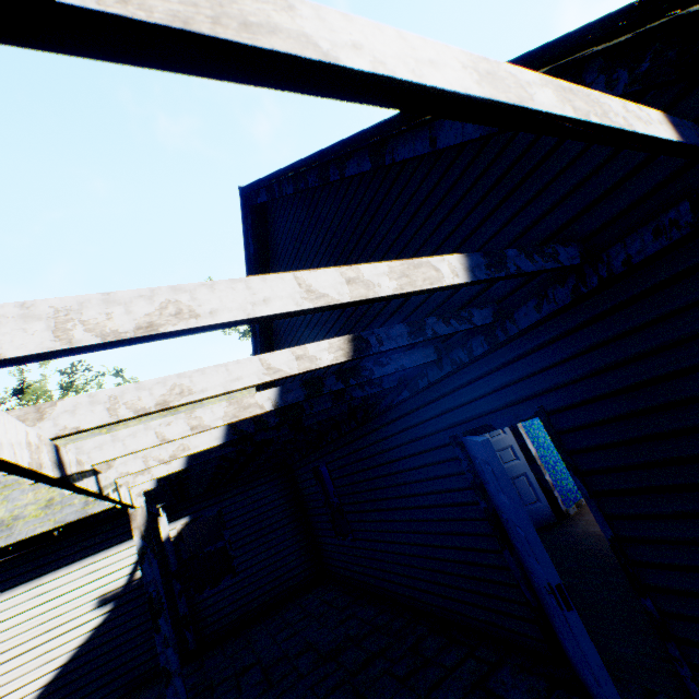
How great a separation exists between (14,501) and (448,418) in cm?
997

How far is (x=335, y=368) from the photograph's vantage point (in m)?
5.94

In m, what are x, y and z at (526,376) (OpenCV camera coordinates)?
(1.50, 0.23, 2.95)

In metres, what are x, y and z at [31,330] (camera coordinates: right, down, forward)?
(-0.85, -0.05, 0.93)

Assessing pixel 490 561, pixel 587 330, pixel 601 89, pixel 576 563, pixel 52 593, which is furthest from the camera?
pixel 52 593

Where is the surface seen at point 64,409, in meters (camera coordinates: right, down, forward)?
(-1.26, 0.26, 1.55)

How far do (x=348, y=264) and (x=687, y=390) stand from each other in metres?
3.77

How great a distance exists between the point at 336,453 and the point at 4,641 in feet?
23.0

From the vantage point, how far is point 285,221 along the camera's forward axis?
21.0ft

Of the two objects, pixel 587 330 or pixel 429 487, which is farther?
pixel 429 487

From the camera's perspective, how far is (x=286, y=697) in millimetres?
4574

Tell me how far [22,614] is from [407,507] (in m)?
7.81

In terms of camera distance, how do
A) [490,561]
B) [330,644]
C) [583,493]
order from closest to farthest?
[583,493]
[490,561]
[330,644]

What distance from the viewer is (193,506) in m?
8.45

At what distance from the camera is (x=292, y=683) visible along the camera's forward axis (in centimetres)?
484

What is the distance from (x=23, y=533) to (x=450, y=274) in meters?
9.74

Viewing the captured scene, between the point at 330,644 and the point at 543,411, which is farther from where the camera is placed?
the point at 330,644

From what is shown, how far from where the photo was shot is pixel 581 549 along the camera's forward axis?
201 inches

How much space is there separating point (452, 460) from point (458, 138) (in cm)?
315

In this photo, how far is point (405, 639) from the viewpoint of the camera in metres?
4.74

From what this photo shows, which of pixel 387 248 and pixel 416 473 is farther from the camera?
pixel 416 473

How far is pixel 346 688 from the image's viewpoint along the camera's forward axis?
13.9ft

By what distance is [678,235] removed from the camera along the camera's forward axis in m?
1.93
